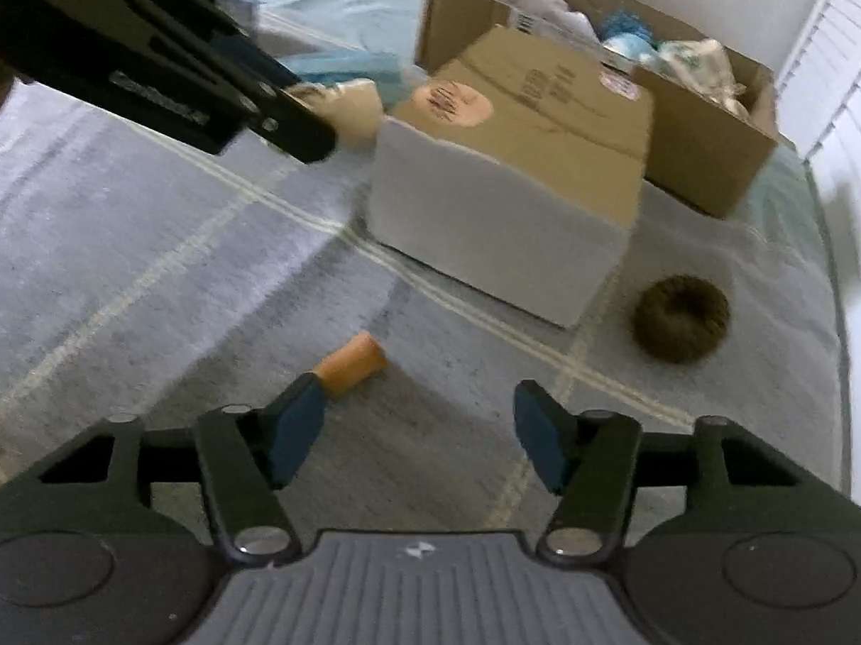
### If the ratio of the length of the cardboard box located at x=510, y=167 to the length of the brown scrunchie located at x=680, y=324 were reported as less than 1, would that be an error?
yes

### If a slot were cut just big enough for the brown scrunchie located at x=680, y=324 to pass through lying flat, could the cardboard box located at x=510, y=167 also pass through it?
no

